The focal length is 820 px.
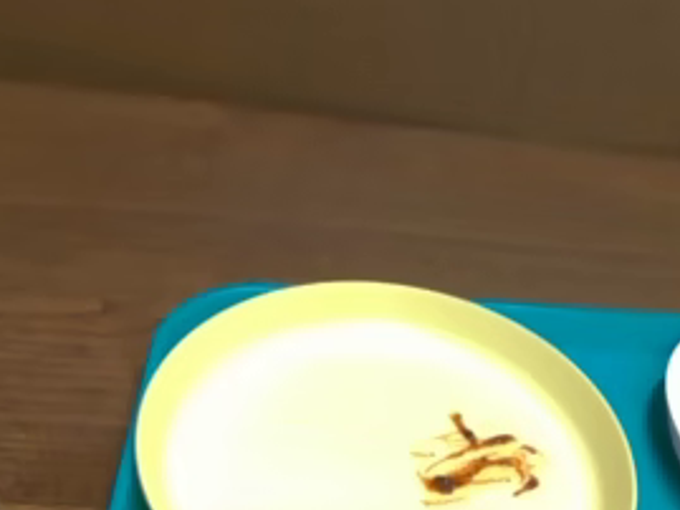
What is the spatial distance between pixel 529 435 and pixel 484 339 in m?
0.05

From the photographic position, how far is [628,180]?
57.9cm

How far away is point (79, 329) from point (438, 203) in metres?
0.24

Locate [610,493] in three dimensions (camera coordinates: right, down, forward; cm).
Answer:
(10.2, 9.0, 30.4)

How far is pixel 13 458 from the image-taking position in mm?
312

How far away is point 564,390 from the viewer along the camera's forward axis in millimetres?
345

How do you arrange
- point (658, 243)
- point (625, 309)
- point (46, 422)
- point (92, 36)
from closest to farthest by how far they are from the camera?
1. point (46, 422)
2. point (625, 309)
3. point (658, 243)
4. point (92, 36)

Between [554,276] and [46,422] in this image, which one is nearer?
[46,422]

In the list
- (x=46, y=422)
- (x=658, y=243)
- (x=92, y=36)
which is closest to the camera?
(x=46, y=422)

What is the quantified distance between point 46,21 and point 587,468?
47.9cm

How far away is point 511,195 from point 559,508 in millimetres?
270

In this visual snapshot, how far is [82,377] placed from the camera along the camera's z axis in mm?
352

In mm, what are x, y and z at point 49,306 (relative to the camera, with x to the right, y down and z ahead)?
(-134, 24, 390)

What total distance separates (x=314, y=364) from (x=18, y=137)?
0.931ft

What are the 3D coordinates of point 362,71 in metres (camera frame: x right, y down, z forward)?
(0.018, -0.136, 0.604)

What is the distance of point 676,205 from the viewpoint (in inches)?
21.85

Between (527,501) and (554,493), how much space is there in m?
0.01

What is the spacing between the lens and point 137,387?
0.35 meters

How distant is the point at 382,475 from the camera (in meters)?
0.31

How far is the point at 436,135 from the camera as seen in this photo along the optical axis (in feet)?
2.00

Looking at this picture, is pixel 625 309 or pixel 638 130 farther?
pixel 638 130

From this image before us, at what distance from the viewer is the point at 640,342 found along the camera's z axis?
405 millimetres

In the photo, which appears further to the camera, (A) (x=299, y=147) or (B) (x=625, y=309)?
(A) (x=299, y=147)
